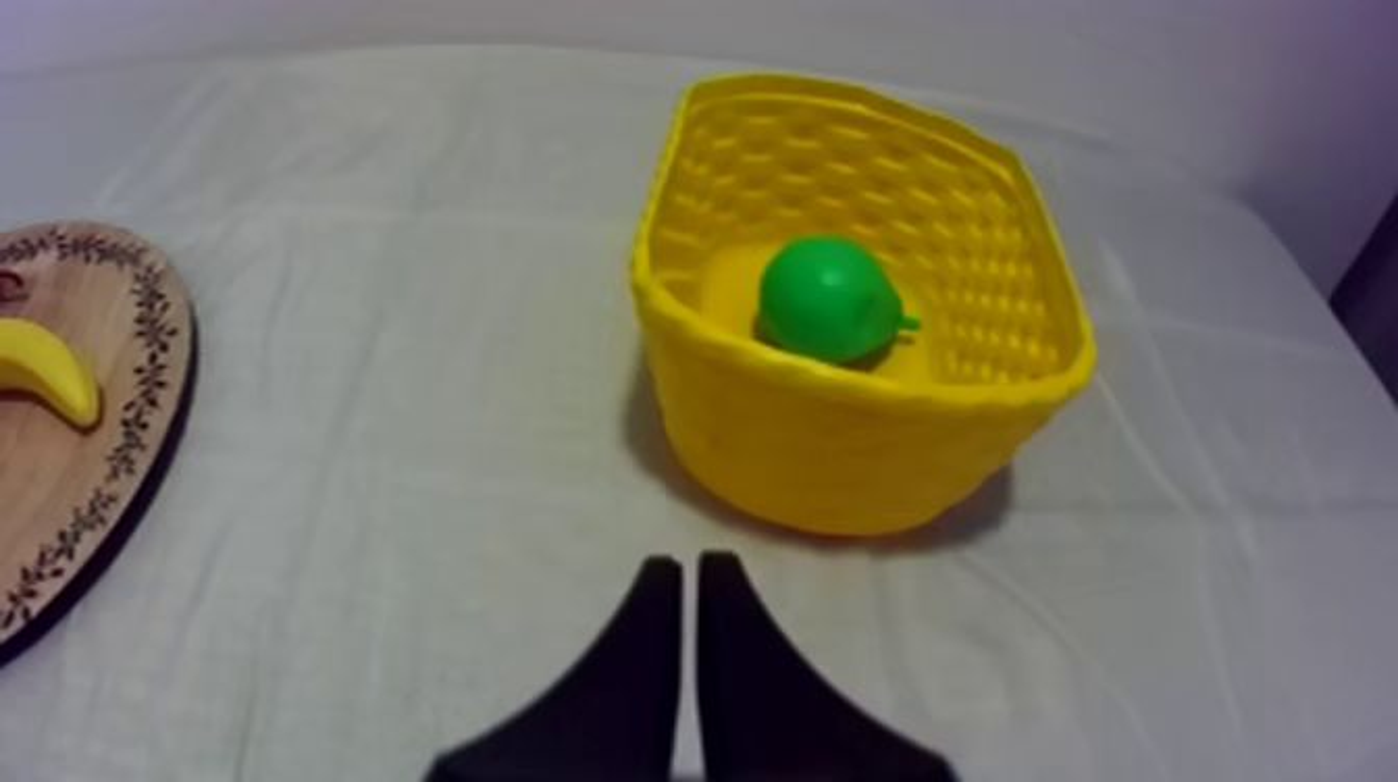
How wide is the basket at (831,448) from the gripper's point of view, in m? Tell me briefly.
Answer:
The real-world width of the basket at (831,448) is close to 0.166 meters.
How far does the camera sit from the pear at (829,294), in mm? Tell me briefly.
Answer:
The z-distance from the camera to the pear at (829,294) is 353 millimeters.
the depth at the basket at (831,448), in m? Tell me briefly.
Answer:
The distance from the camera to the basket at (831,448) is 0.274 meters.
